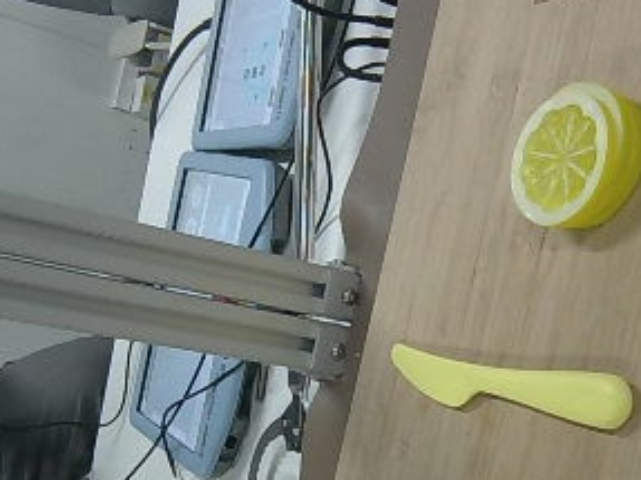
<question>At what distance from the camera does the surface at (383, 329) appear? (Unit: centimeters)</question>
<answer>56.5 centimeters or so.</answer>
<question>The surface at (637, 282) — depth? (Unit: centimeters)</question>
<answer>I'd estimate 41.3 centimeters.</answer>
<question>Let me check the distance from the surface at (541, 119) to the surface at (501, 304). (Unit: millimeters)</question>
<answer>~88 millimeters</answer>
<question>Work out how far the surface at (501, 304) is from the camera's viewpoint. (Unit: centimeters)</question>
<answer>It's roughly 48.4 centimeters from the lens.</answer>
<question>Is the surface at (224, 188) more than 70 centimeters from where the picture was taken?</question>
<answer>Yes.</answer>
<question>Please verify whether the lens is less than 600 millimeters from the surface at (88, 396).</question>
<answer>No.</answer>
